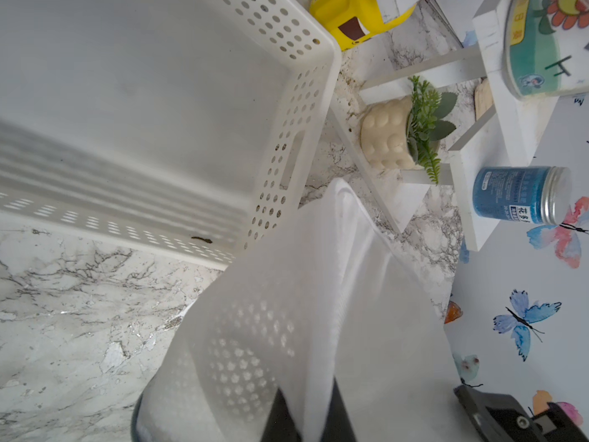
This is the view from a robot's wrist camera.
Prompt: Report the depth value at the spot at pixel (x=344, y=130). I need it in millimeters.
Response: 414 mm

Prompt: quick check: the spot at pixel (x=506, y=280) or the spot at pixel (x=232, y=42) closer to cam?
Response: the spot at pixel (x=232, y=42)

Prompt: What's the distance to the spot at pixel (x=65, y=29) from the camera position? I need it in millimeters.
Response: 242 mm

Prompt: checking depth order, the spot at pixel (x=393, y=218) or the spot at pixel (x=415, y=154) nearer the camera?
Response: the spot at pixel (x=415, y=154)

